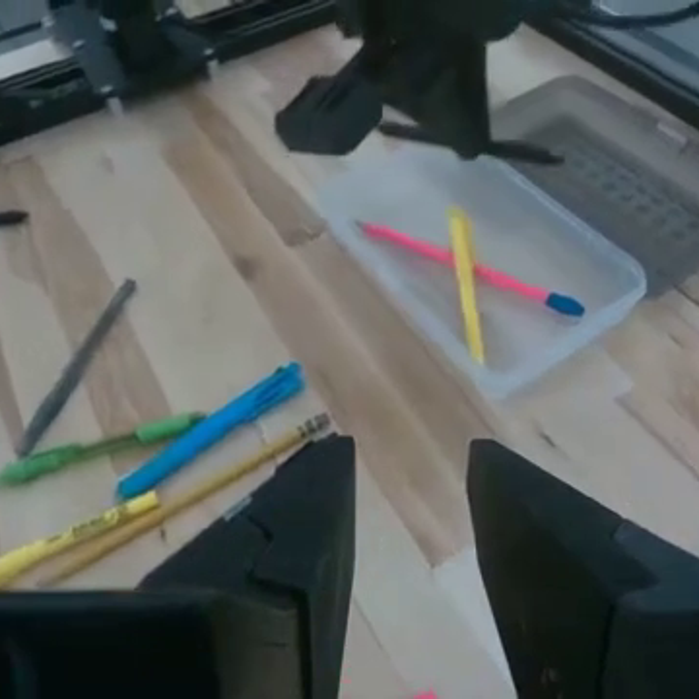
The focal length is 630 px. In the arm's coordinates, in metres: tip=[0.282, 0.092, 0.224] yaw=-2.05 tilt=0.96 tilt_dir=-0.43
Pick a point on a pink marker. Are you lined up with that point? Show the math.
Pink marker: at (565, 303)
Where the gripper would land if lowered straight down: (407, 672)
Offset right in the picture ≈ 0.117 m
Offset up in the picture ≈ 0.220 m
Picture right, in the arm's axes = (cos(yaw), sin(yaw)) = (cos(-2.05), sin(-2.05)) = (-0.461, -0.887)
Picture up, in the arm's axes = (-sin(yaw), cos(yaw)) = (0.887, -0.461)
Move = offset right × picture right + offset up × picture up = 0.117 × (-0.461, -0.887) + 0.220 × (0.887, -0.461) = (0.141, -0.205) m
Goal = tip + move = (0.282, 0.092) + (0.141, -0.205) = (0.423, -0.113) m
Distance to move = √(0.141² + (-0.205)²) = 0.249 m
Lined up (within 0.02 m)? 0.249 ≥ 0.02, so no
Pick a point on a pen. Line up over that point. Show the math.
Pen: at (280, 387)
Where the gripper would land if lowered straight down: (407, 672)
Offset right in the picture ≈ -0.073 m
Offset up in the picture ≈ 0.166 m
Picture right, in the arm's axes = (cos(yaw), sin(yaw)) = (cos(-2.05), sin(-2.05)) = (-0.461, -0.887)
Picture up, in the arm's axes = (-sin(yaw), cos(yaw)) = (0.887, -0.461)
Move = offset right × picture right + offset up × picture up = -0.073 × (-0.461, -0.887) + 0.166 × (0.887, -0.461) = (0.181, -0.012) m
Goal = tip + move = (0.282, 0.092) + (0.181, -0.012) = (0.463, 0.080) m
Distance to move = √(0.181² + (-0.012)²) = 0.181 m
Lined up already (within 0.02 m)? 0.181 ≥ 0.02, so no
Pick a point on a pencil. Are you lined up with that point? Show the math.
Pencil: at (111, 540)
Where the gripper would land if lowered straight down: (407, 672)
Offset right in the picture ≈ -0.167 m
Offset up in the picture ≈ 0.070 m
Picture right, in the arm's axes = (cos(yaw), sin(yaw)) = (cos(-2.05), sin(-2.05)) = (-0.461, -0.887)
Picture up, in the arm's axes = (-sin(yaw), cos(yaw)) = (0.887, -0.461)
Move = offset right × picture right + offset up × picture up = -0.167 × (-0.461, -0.887) + 0.070 × (0.887, -0.461) = (0.139, 0.116) m
Goal = tip + move = (0.282, 0.092) + (0.139, 0.116) = (0.421, 0.208) m
Distance to move = √(0.139² + 0.116²) = 0.181 m
Lined up (within 0.02 m)? 0.181 ≥ 0.02, so no
